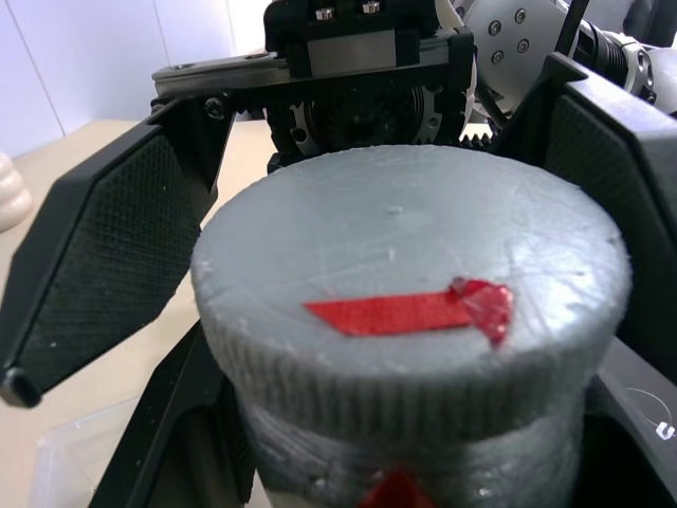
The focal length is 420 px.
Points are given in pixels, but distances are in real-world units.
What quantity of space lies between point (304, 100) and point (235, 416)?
0.072 metres

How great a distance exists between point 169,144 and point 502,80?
0.171 m

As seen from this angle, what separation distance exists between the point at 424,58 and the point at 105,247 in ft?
0.256

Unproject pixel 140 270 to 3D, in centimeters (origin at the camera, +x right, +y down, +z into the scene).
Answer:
(-3.4, 0.3, 7.0)

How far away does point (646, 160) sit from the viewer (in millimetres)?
56

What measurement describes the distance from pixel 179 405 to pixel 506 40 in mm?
201

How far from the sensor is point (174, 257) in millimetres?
80

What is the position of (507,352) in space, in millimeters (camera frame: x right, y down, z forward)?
(19, 11, 48)

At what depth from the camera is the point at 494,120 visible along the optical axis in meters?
0.202

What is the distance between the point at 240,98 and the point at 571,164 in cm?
7.1

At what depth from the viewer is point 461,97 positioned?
105mm

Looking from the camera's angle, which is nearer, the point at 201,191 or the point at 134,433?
the point at 134,433

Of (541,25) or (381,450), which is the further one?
(541,25)

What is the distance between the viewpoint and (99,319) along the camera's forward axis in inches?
2.45

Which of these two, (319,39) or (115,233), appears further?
(319,39)

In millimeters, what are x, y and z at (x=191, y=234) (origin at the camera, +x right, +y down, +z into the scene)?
(-31, -4, 86)

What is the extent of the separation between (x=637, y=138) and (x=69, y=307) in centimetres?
8.3

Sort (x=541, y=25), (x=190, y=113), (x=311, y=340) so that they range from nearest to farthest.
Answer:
(x=311, y=340) < (x=190, y=113) < (x=541, y=25)

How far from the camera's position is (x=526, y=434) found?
5.5 centimetres

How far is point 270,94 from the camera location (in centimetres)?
9.7

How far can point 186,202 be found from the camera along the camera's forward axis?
0.084m

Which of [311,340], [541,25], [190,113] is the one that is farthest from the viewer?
[541,25]

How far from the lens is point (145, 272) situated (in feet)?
0.234
